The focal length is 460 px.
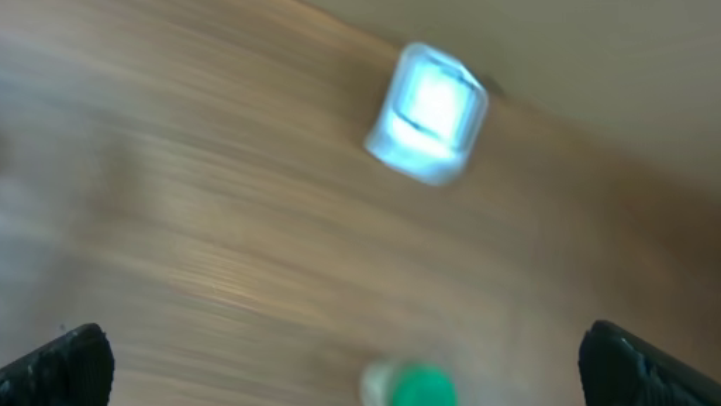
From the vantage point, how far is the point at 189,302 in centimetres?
45.7

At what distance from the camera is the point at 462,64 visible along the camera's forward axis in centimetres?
62.8

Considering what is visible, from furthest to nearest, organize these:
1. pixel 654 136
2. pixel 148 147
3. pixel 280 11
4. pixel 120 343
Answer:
pixel 654 136 → pixel 280 11 → pixel 148 147 → pixel 120 343

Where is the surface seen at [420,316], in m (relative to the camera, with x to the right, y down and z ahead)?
(0.069, 0.131, 0.538)

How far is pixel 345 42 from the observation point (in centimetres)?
60.4

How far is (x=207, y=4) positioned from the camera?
1.804 feet

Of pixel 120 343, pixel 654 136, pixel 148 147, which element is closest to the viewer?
pixel 120 343

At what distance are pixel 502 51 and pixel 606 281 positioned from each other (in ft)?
1.15

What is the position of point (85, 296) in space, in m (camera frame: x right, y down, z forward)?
(-0.260, 0.088, 0.426)

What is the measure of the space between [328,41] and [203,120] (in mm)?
200

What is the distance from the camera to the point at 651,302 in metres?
0.67

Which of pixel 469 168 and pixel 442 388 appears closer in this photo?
pixel 442 388

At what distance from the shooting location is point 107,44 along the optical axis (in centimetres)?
49.5

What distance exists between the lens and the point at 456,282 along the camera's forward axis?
56.6 centimetres

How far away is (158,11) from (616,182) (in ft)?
2.25

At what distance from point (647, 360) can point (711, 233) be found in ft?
2.80

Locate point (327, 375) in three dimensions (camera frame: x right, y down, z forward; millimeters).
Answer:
(-35, 181, 485)

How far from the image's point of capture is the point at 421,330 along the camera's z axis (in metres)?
0.53

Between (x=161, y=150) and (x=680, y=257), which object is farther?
(x=680, y=257)

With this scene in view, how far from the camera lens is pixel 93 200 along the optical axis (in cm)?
45.0

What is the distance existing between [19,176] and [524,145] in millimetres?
617

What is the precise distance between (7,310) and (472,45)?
584 mm

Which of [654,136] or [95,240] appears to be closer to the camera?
[95,240]
